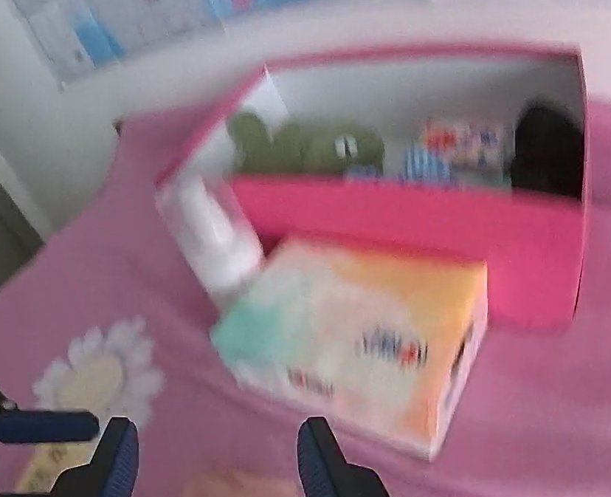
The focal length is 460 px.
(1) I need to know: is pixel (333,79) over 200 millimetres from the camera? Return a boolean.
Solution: true
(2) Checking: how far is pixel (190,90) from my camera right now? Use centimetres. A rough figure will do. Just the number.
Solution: 58
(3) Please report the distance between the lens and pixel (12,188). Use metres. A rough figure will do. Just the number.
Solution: 1.28
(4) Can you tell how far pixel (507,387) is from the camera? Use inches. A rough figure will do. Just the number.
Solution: 9
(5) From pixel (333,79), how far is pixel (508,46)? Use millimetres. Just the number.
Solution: 159
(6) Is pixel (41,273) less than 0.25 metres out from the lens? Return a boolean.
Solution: false
